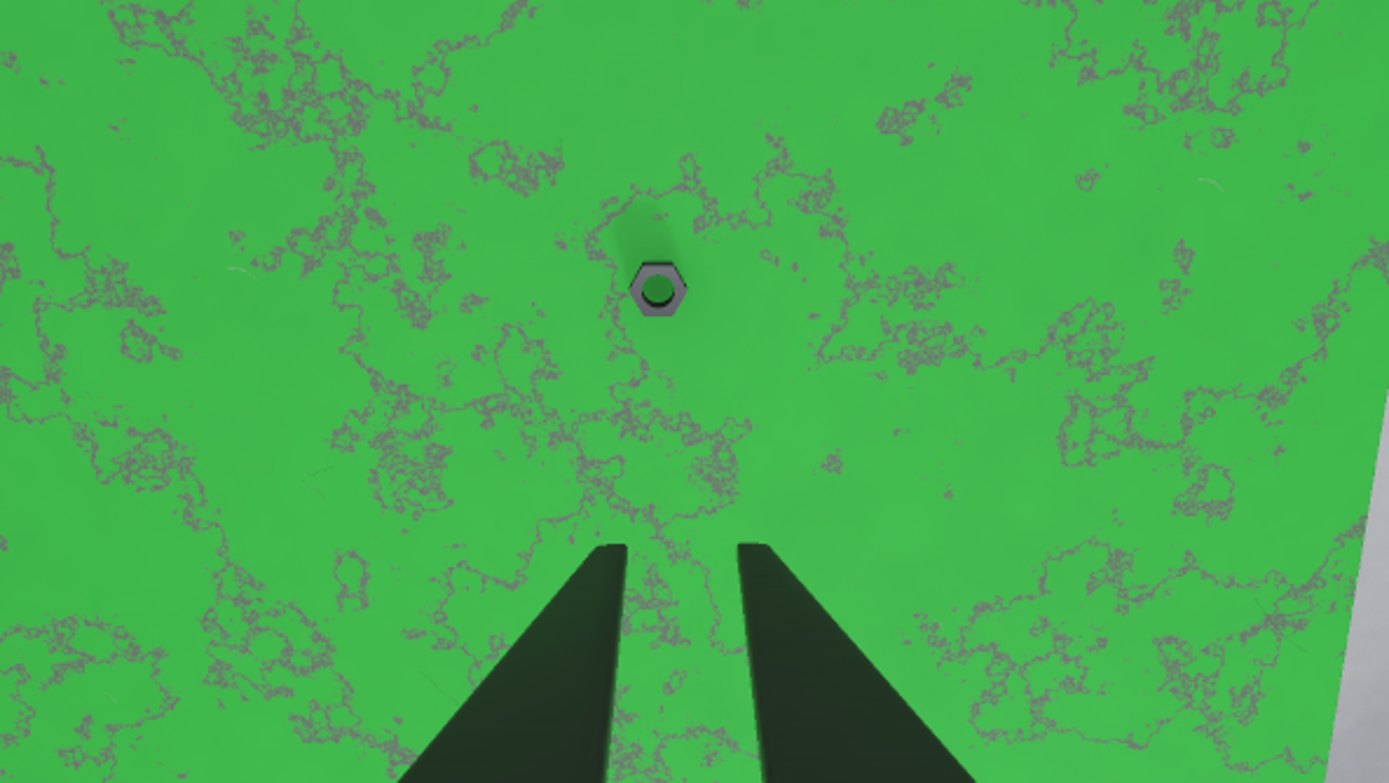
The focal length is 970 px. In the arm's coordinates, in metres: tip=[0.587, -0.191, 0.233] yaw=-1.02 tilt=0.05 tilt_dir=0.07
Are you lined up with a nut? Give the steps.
Nut: at (645, 301)
Spot straight below the gripper: (666, 282)
Offset right in the picture ≈ -0.007 m
Offset up in the picture ≈ -0.004 m
Picture right, in the arm's axes = (cos(yaw), sin(yaw)) = (cos(-1.02), sin(-1.02)) = (0.523, -0.852)
Picture up, in the arm's axes = (-sin(yaw), cos(yaw)) = (0.852, 0.523)
Move = offset right · picture right + offset up · picture up = -0.007 · (0.523, -0.852) + (-0.004) · (0.852, 0.523) = (-0.007, 0.004) m
Goal = tip + move = (0.587, -0.191) + (-0.007, 0.004) = (0.580, -0.187) m
Length of the move = √((-0.007)² + 0.004²) = 0.008 m
Lined up (within 0.02 m)? 0.008 < 0.02, so yes
